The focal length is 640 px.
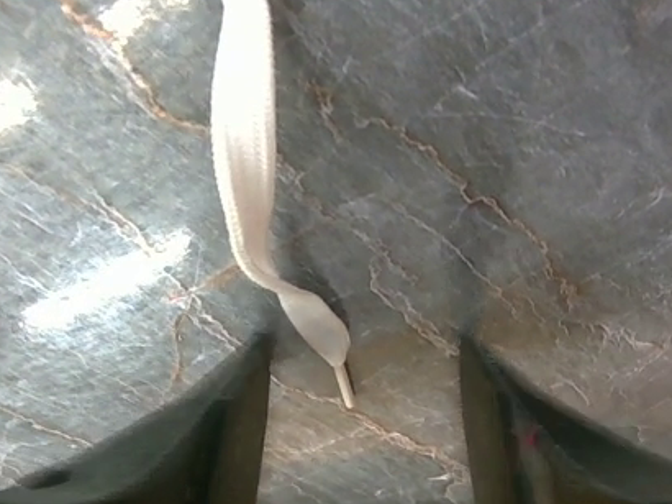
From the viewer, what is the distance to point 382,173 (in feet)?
0.374

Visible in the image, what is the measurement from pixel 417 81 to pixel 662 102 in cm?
4.0

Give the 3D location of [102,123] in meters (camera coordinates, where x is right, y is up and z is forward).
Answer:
(-0.039, 0.021, 0.109)

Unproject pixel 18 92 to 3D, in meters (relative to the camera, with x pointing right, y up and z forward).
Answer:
(-0.051, 0.026, 0.106)

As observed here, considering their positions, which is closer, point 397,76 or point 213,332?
point 397,76

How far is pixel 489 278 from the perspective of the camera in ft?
0.431

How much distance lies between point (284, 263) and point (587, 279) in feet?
0.206

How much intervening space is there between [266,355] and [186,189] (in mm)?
38

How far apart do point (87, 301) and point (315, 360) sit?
0.053 meters

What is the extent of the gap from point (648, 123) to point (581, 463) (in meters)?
0.060

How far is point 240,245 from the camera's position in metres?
0.126

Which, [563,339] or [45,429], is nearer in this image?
[563,339]

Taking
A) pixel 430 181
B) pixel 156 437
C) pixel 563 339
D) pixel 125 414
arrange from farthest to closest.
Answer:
pixel 125 414
pixel 563 339
pixel 430 181
pixel 156 437

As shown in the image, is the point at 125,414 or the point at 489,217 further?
the point at 125,414

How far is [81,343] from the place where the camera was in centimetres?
15.2

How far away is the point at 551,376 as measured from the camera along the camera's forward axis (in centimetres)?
15.5

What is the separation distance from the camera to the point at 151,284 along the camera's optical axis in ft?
0.450

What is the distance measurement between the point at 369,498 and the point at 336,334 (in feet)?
0.285

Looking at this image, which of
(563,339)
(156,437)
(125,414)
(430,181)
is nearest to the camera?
(156,437)

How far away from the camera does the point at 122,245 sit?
0.129 m

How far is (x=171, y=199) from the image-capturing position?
12.0 cm

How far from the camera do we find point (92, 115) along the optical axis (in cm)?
10.8

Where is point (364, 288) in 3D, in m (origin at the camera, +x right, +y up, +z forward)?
(0.006, -0.008, 0.135)
